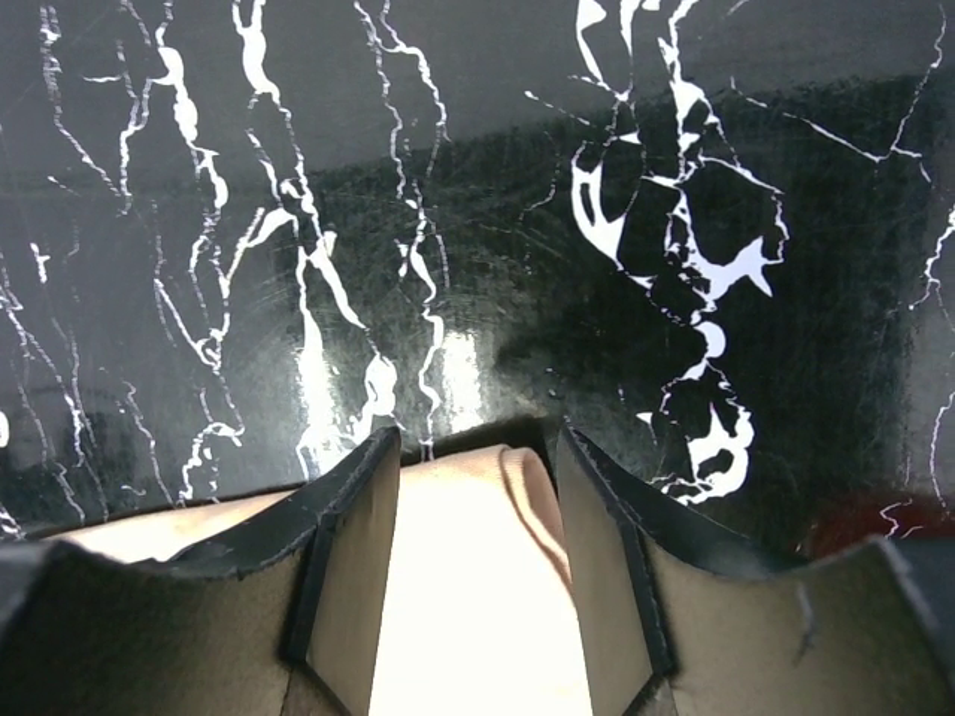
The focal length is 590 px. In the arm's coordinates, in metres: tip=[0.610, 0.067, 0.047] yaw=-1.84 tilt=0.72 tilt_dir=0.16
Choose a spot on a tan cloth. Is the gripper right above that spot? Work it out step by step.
Tan cloth: at (479, 625)
Spot straight below the gripper: (514, 405)
Error right in the image ≈ -0.014 m
Error up in the image ≈ -0.084 m
Image right, in the arm's axes = (cos(yaw), sin(yaw)) = (cos(-1.84), sin(-1.84)) = (-0.266, -0.964)
Image up, in the arm's axes = (-sin(yaw), cos(yaw)) = (0.964, -0.266)
Move = error right · image right + error up · image up = -0.014 · (-0.266, -0.964) + (-0.084) · (0.964, -0.266) = (-0.077, 0.036) m
Target = tip + move = (0.610, 0.067) + (-0.077, 0.036) = (0.533, 0.103) m
Length of the move = √((-0.077)² + 0.036²) = 0.085 m
Lined up (within 0.02 m)? 0.085 ≥ 0.02, so no
